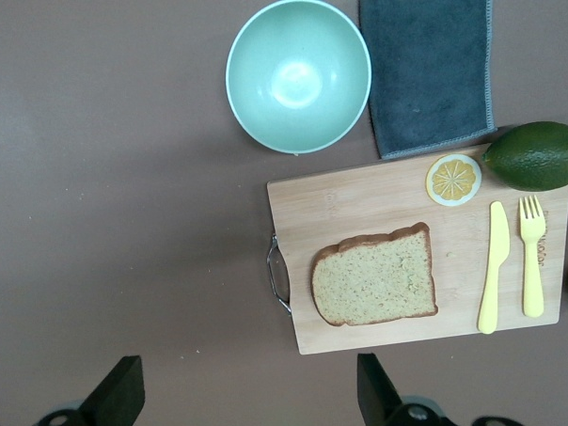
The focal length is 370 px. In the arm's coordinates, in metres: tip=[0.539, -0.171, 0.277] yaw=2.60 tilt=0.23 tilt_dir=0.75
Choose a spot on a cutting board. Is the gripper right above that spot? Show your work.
Cutting board: at (367, 208)
Where the gripper would land: (278, 201)
Error right in the picture ≈ 0.102 m
Error up in the picture ≈ -0.008 m
Picture right, in the arm's axes = (cos(yaw), sin(yaw)) = (cos(2.60), sin(2.60)) = (-0.857, 0.516)
Picture up, in the arm's axes = (-sin(yaw), cos(yaw)) = (-0.516, -0.857)
Move = error right * picture right + error up * picture up = 0.102 * (-0.857, 0.516) + (-0.008) * (-0.516, -0.857) = (-0.083, 0.059) m
Target = tip + move = (0.539, -0.171) + (-0.083, 0.059) = (0.456, -0.112) m
Distance to move = sqrt((-0.083)^2 + 0.059^2) = 0.102 m
Lined up (within 0.02 m)? 0.102 >= 0.02, so no
